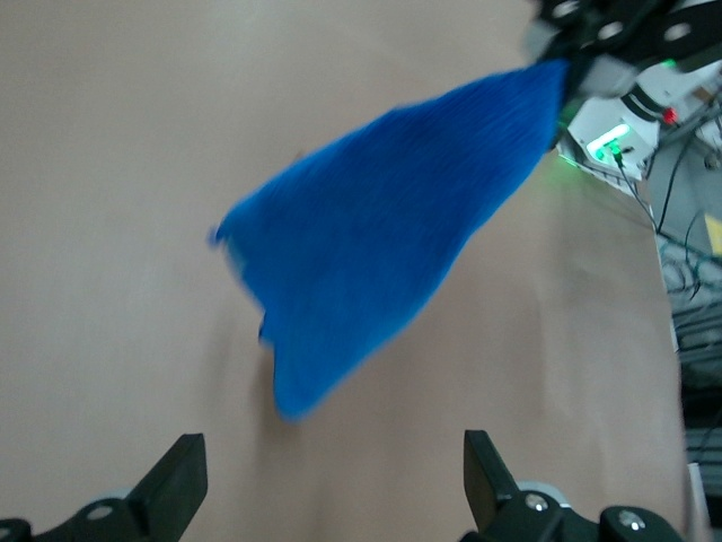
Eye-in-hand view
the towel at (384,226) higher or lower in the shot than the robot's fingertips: Higher.
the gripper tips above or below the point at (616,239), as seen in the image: Below.
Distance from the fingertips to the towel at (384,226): 11.8 cm.
